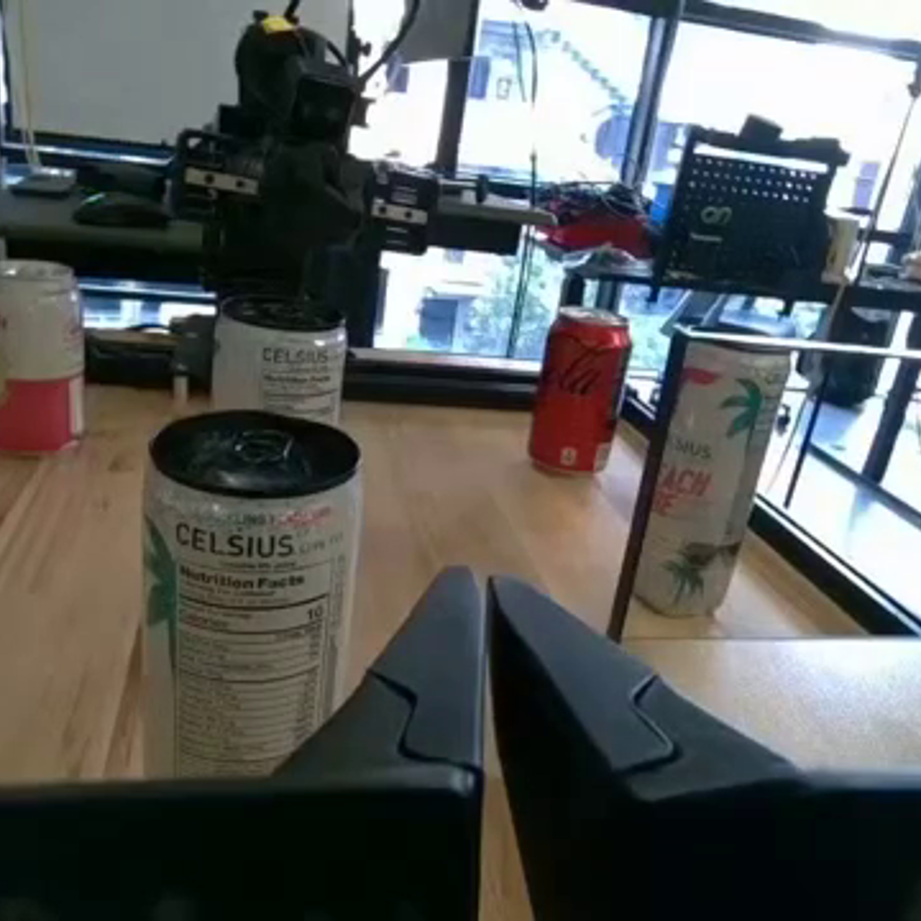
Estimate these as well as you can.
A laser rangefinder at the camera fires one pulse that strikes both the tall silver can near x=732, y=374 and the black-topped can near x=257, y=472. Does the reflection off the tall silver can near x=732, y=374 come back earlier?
No
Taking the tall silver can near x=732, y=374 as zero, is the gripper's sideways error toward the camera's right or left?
Left
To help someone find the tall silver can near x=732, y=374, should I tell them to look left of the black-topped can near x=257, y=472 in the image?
No
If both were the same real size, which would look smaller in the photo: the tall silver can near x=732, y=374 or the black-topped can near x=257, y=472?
The tall silver can
